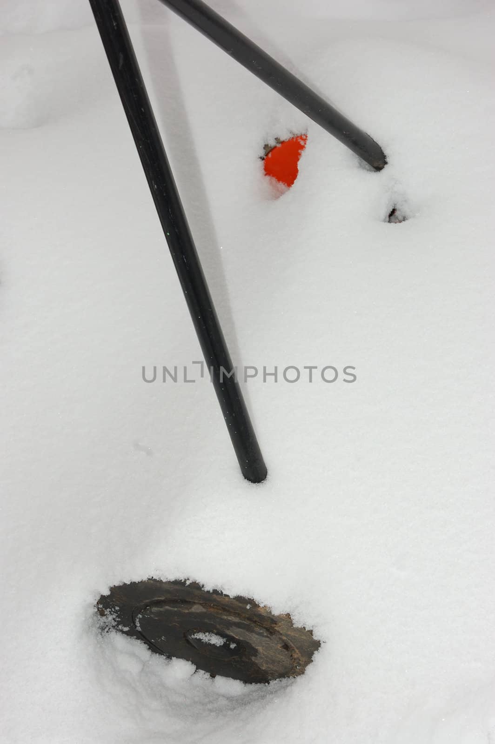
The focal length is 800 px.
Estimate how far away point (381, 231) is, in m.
0.880
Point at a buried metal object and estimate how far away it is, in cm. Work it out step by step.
Location: (208, 630)
Endpoints: (99, 599), (311, 657)
Span in pixels = √((311 - 99)² + (657 - 599)²) = 220 px
True span ≈ 22.7 cm
Depth = focal length · true span / span in pixels = 800 · 22.7 / 220 = 82.5 cm
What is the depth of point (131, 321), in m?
0.925
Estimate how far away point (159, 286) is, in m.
0.941
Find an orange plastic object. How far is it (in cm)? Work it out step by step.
Location: (285, 160)
Endpoints: (275, 178), (300, 135)
Span in pixels = √((300 - 275)² + (178 - 135)²) = 50 px
True span ≈ 6.1 cm
Depth = focal length · true span / span in pixels = 800 · 6.1 / 50 = 97.6 cm
